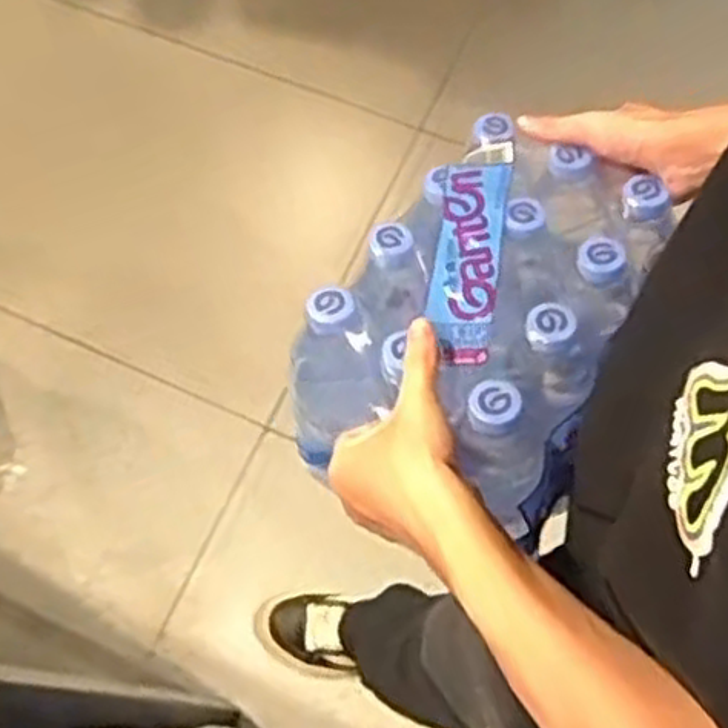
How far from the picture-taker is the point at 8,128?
5.660ft

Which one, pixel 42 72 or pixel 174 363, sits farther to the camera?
pixel 42 72

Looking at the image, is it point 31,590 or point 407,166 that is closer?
point 31,590

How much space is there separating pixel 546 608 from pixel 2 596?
1.16 m

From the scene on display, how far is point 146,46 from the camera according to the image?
5.789 ft

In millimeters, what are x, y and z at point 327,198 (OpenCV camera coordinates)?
(-62, -288, 1686)

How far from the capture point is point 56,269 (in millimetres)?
1625

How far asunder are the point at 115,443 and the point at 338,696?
492 millimetres

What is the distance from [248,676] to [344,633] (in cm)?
16.7

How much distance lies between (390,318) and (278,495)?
2.971 feet

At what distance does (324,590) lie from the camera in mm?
1422

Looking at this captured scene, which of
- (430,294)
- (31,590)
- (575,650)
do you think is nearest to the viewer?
(575,650)

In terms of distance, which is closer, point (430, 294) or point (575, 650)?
point (575, 650)

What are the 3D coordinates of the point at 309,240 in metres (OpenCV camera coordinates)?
(-0.092, -0.212, 1.662)

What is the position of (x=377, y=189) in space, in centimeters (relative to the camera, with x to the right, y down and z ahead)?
(2.3, -30.3, 167.8)

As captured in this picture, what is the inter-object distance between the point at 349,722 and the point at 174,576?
1.026 ft

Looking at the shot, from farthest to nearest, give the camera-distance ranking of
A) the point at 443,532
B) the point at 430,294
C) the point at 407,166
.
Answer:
the point at 407,166
the point at 430,294
the point at 443,532

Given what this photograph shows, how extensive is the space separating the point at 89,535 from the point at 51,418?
19.2 centimetres

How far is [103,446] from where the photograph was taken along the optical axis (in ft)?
5.08

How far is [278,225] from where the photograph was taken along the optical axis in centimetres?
167.7

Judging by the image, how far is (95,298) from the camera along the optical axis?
161.4cm

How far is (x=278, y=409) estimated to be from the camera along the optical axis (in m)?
1.55

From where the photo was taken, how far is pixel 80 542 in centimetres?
149.1
